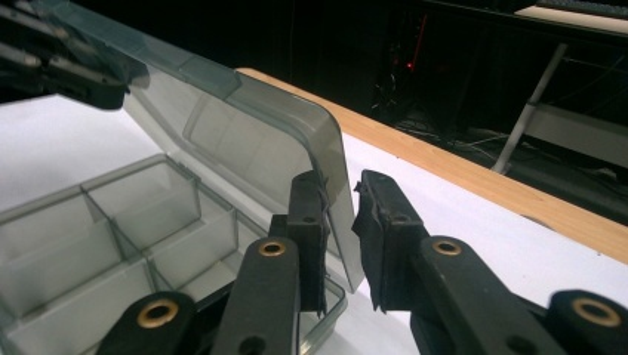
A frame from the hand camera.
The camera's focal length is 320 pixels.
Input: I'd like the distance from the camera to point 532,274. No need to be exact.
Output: 25 centimeters.
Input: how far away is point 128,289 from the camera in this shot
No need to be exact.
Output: 18 centimeters.
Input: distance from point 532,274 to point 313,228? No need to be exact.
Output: 26 centimeters.
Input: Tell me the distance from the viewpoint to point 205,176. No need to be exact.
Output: 24 centimeters.
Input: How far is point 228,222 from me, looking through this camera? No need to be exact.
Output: 22 centimeters.
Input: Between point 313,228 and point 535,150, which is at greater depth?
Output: Point 535,150.
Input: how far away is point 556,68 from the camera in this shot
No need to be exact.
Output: 128 centimeters.
